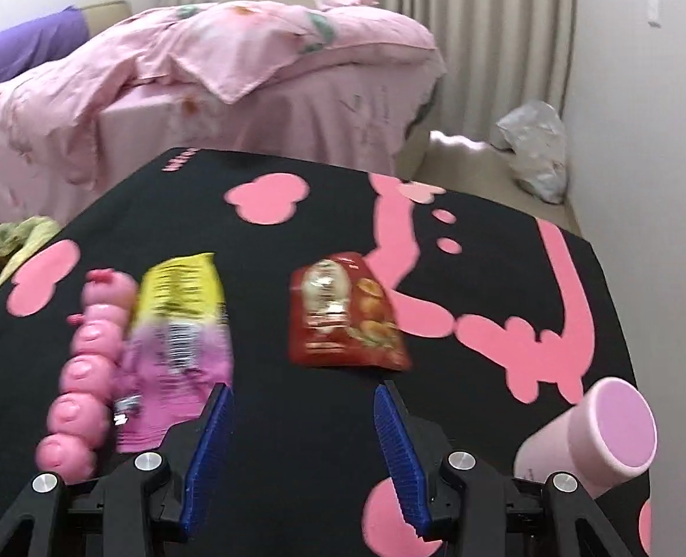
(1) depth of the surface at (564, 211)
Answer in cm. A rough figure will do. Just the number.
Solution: 141
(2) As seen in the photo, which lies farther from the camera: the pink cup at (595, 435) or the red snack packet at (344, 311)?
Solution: red snack packet
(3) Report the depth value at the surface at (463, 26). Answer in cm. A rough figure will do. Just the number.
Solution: 155
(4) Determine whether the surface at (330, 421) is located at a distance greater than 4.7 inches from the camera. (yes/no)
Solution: Yes
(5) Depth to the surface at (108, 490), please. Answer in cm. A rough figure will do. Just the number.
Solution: 5
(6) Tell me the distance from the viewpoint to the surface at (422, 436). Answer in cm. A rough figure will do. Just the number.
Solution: 9
